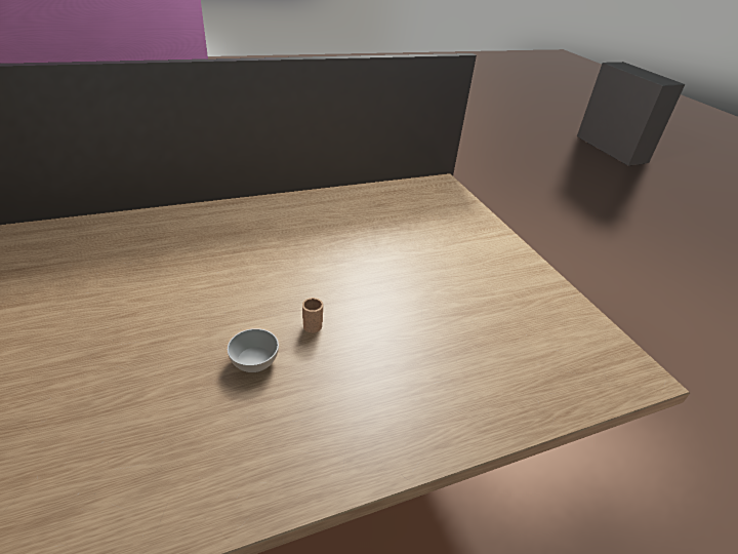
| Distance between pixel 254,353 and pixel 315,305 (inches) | 5 |
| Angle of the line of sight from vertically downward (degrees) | 52 |
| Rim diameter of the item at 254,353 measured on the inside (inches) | 3 |
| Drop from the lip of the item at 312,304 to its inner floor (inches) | 2 |
